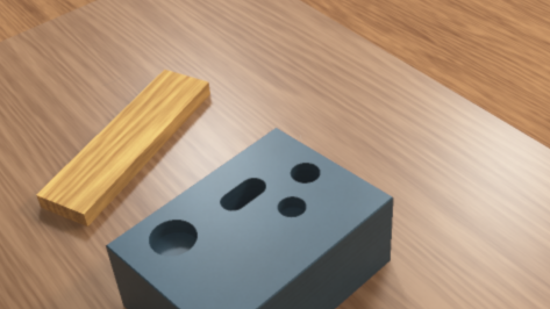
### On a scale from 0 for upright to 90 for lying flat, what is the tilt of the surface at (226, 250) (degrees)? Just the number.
90

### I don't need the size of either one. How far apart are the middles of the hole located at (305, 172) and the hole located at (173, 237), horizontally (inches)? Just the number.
2.6

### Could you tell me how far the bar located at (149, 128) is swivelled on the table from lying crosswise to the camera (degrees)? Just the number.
62

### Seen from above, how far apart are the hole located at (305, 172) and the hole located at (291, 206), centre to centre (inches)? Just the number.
0.8

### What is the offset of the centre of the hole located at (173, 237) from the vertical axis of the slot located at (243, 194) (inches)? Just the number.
1.5

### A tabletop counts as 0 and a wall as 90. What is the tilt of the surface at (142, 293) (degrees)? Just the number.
90

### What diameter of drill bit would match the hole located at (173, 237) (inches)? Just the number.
0.8

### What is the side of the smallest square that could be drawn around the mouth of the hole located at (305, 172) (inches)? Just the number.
0.5

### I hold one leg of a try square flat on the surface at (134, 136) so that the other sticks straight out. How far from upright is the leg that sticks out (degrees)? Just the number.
0

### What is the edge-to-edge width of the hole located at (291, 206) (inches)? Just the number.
0.5

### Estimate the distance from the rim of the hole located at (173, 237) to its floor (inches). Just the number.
0.3

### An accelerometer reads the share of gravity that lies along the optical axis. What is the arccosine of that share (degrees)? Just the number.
48

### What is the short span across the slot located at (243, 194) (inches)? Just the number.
0.5

